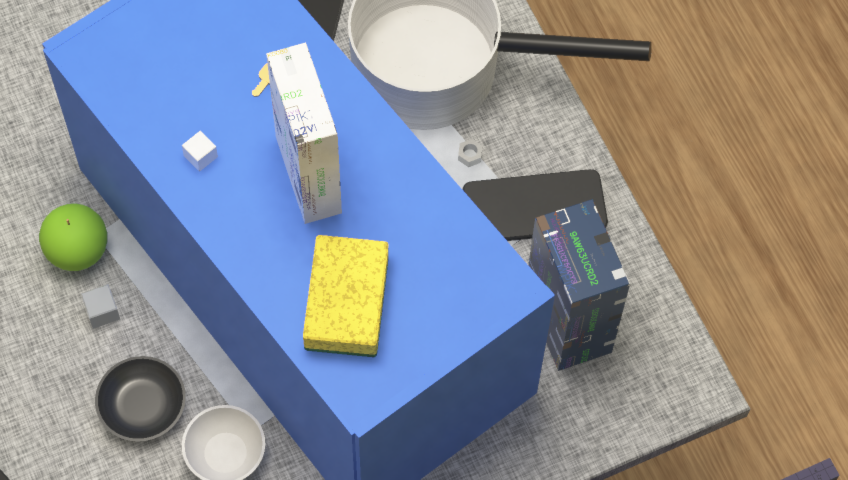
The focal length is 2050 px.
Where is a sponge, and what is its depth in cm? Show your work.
Pixel: (346, 296)
Endpoints: (339, 353), (352, 238)
Size in the image = √((352 - 339)² + (353 - 238)²) = 116 px
Physical size ≈ 11.1 cm
Depth = focal length × physical size / size in the image = 2050 × 11.1 / 116 = 196.2 cm
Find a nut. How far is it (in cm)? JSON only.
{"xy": [471, 146], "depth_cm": 231.2}
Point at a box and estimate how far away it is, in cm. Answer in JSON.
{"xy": [305, 132], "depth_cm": 183.6}
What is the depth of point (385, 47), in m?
2.37
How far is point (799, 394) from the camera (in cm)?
313.5
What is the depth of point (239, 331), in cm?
206.5
